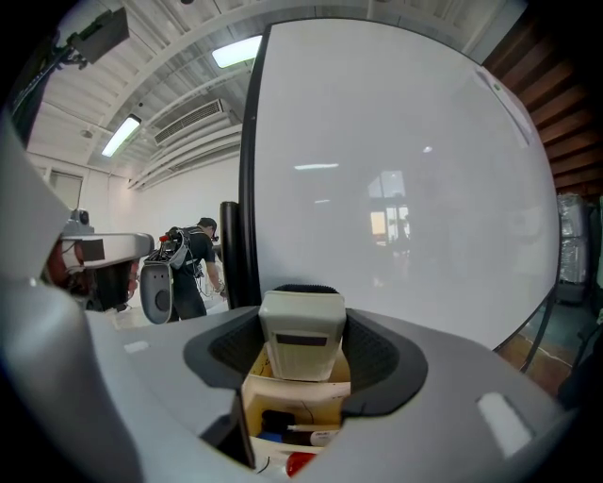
Work out how far the whiteboard at pixel x=405, y=190 is from the point at pixel x=252, y=190. Report lengths in cm. Digits only.
17.0
what depth is the point at pixel x=252, y=190 at
Report lengths in cm. Digits only.
14.8
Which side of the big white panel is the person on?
The person is to the left of the big white panel.
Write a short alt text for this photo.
A fisheye view from a gripper facing a large blank board, with a person in dark clothes working in the background on the left.
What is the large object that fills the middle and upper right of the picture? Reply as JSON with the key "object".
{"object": "whiteboard"}
How far off is the whiteboard at pixel x=405, y=190 from whoever took this picture? Report lengths in cm. Digits only.
13.3
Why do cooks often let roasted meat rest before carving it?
Resting helps the meat hold on to its juices when it is cut.
